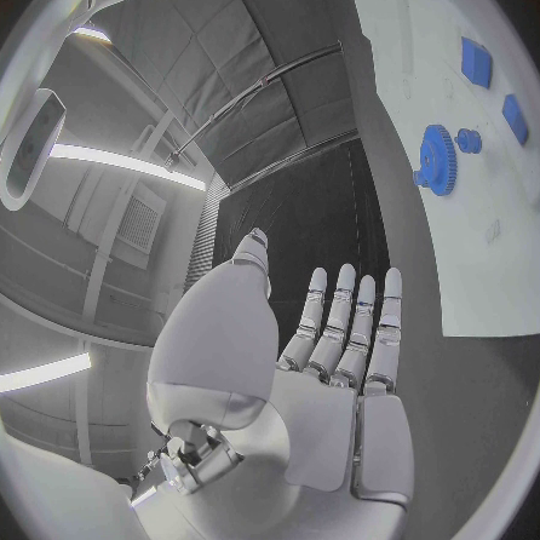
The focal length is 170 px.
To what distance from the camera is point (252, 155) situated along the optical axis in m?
1.177

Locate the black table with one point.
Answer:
(296, 225)

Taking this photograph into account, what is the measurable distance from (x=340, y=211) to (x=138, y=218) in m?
2.047

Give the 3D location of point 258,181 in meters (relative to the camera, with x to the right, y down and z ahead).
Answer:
(-0.085, -0.530, 1.168)

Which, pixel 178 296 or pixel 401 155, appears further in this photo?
pixel 178 296

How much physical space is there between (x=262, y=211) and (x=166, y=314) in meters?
1.225

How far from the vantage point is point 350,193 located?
2.515 feet

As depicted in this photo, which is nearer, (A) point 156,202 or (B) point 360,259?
(B) point 360,259

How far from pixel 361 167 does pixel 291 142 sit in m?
0.535

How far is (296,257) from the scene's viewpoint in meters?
0.869

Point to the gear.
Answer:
[435, 161]

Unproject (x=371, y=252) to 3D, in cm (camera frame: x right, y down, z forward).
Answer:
(46.1, -6.6, 67.5)

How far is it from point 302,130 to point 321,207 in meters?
0.522

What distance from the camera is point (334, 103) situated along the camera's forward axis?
797mm

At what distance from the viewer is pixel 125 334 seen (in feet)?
4.113

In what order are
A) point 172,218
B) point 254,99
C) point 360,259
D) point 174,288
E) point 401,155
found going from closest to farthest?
point 401,155
point 360,259
point 254,99
point 174,288
point 172,218

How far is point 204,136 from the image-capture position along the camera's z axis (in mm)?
1082

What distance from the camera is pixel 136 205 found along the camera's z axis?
4.949ft

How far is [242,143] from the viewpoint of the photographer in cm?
111.1
